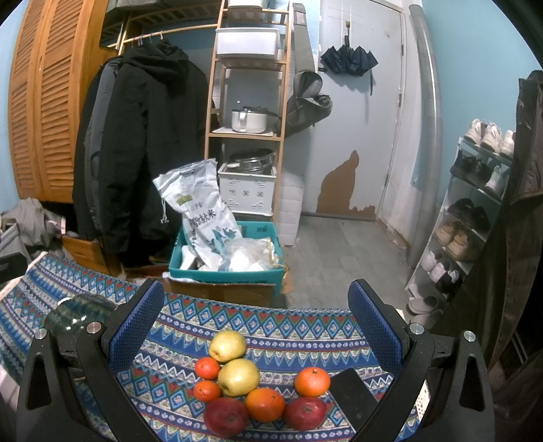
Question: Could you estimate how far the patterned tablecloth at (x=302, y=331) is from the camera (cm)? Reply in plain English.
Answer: From the lens, the patterned tablecloth at (x=302, y=331) is about 43.6cm away.

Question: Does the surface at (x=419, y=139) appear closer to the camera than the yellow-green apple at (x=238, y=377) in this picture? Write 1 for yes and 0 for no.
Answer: 0

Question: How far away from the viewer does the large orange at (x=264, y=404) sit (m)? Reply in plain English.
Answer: Seen from the camera, the large orange at (x=264, y=404) lies at a depth of 0.256m.

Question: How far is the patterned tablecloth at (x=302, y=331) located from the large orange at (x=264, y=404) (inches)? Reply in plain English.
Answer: The direct distance between the patterned tablecloth at (x=302, y=331) and the large orange at (x=264, y=404) works out to 7.9in.

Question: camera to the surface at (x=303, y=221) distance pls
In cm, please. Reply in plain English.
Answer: Looking through the camera, the surface at (x=303, y=221) is about 169.8cm away.

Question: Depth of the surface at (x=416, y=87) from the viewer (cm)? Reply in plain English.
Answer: The surface at (x=416, y=87) is at a depth of 117.0cm.

